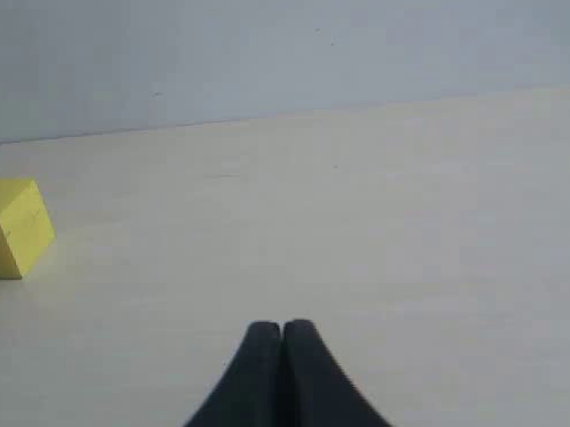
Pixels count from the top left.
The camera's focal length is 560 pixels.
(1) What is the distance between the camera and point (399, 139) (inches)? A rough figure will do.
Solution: 24in
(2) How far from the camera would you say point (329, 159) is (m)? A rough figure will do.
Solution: 0.59m
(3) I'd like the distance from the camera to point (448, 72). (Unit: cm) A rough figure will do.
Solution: 67cm
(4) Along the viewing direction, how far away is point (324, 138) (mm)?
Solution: 628mm
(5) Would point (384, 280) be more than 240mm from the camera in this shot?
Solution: yes
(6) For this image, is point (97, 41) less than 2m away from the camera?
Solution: yes
